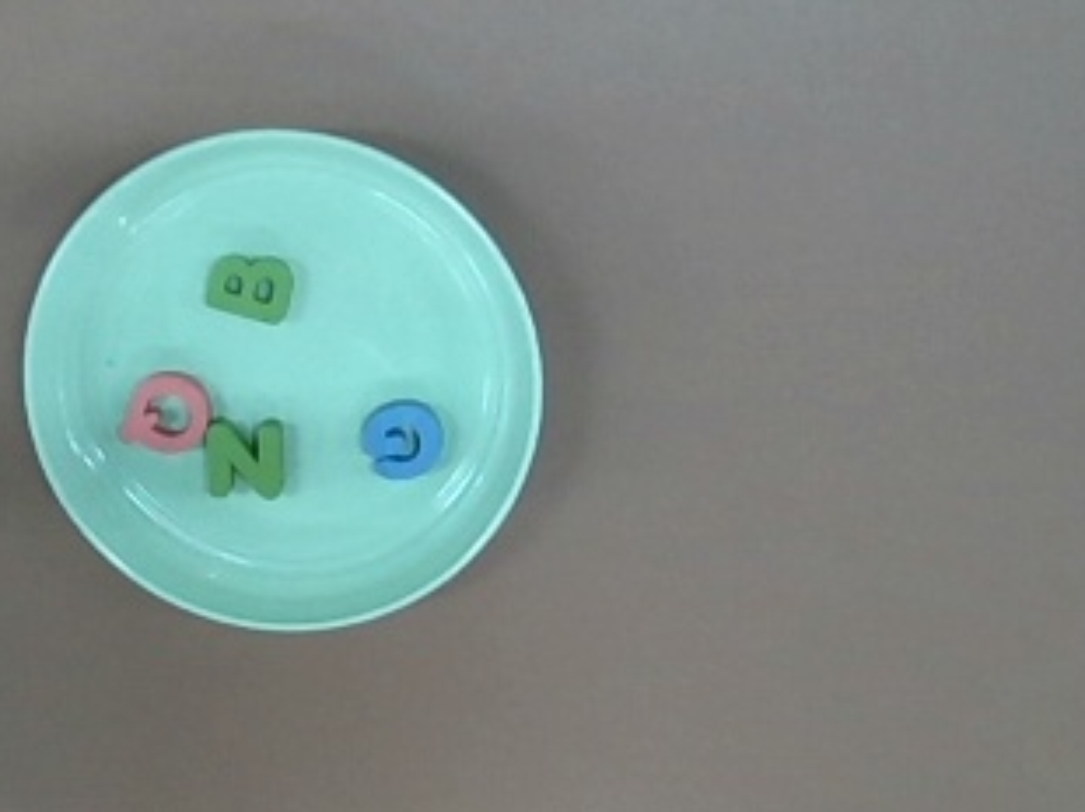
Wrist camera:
Grasp planning: width of the mint green plate? Answer: Probably around 8 inches.
